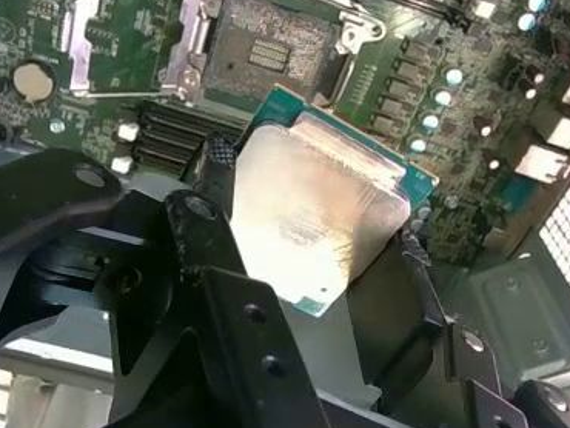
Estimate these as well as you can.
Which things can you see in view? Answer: I can see a processor, black gripper fingers, a green circuit board, a CPU socket, black memory slots, a round coin-cell battery and small capacitors.
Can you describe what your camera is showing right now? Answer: A black gripper is holding a computer processor with a shiny metal cover above a green motherboard that has an open CPU socket.
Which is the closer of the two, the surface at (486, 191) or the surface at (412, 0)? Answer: surface at (412, 0)
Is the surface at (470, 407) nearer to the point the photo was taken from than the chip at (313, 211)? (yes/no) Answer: Yes.
